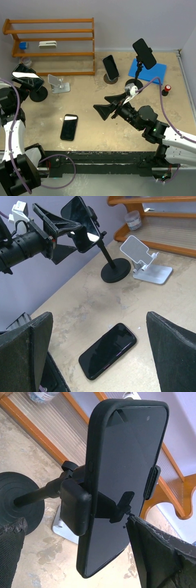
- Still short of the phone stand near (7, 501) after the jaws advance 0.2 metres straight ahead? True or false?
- False
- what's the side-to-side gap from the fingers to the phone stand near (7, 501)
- 0.122 metres to the left
